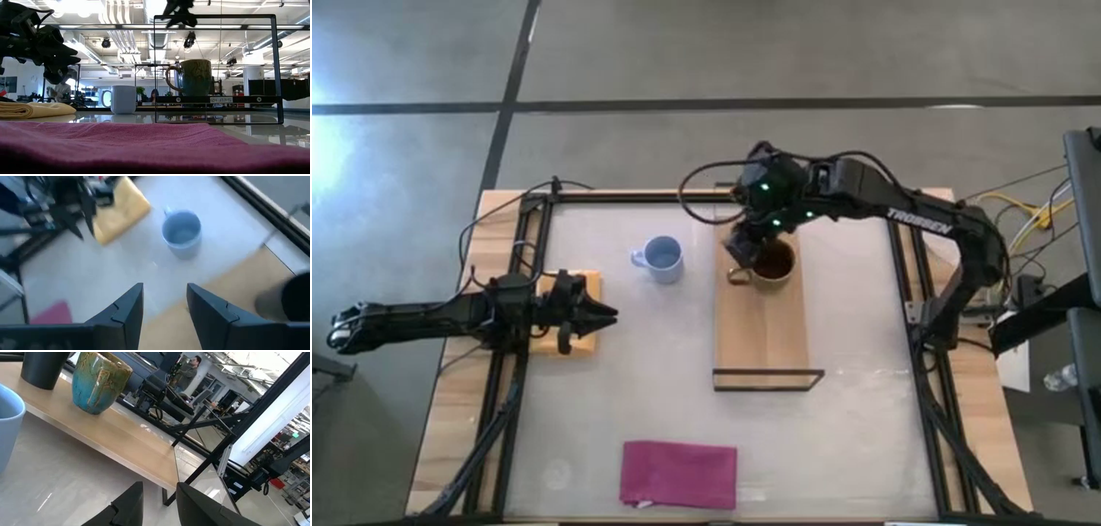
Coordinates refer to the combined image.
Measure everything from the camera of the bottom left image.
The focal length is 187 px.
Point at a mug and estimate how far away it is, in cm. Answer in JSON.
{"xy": [99, 381], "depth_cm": 33.0}
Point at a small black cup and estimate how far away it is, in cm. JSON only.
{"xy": [44, 366], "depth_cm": 33.9}
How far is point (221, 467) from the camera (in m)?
0.633
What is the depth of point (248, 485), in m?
0.742
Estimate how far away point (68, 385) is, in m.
0.439
